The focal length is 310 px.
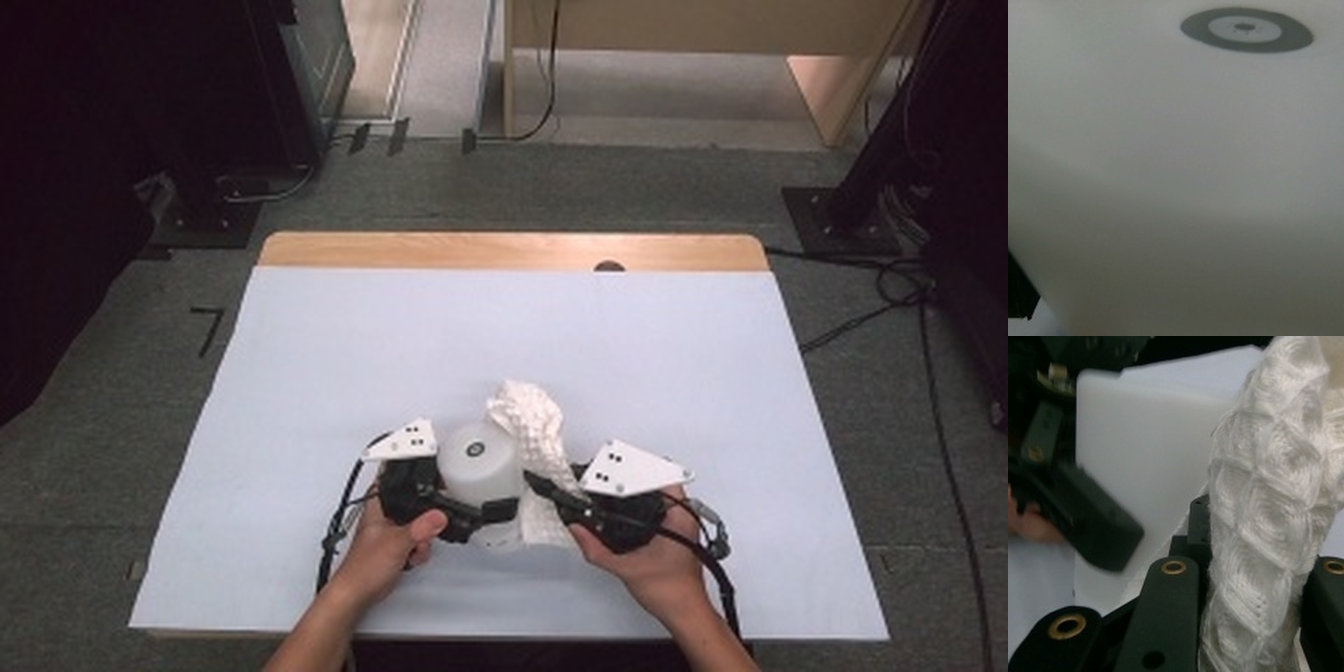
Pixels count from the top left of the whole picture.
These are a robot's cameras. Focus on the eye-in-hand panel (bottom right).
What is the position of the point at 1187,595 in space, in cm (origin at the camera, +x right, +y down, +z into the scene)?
(0.3, 1.9, 6.5)

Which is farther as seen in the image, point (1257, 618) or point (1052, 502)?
point (1052, 502)

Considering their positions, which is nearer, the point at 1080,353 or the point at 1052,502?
the point at 1052,502

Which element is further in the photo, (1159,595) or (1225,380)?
(1225,380)

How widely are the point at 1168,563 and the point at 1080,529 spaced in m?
0.05

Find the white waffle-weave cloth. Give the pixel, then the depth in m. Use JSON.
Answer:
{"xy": [1294, 476], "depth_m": 0.061}

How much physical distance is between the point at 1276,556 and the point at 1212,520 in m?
0.02

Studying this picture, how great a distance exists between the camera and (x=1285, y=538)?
63mm

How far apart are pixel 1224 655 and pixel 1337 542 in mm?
191

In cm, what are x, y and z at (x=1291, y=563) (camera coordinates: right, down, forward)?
(2.5, 1.3, 6.3)

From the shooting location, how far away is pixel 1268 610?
0.207 ft

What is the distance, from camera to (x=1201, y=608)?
7.3cm

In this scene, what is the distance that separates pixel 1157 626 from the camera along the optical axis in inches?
2.22

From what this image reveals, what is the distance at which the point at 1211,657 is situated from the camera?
6.8 centimetres

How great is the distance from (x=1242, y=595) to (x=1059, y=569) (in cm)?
19.1

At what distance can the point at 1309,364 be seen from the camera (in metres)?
0.07

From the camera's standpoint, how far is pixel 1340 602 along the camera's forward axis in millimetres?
58

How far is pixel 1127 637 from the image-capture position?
54mm
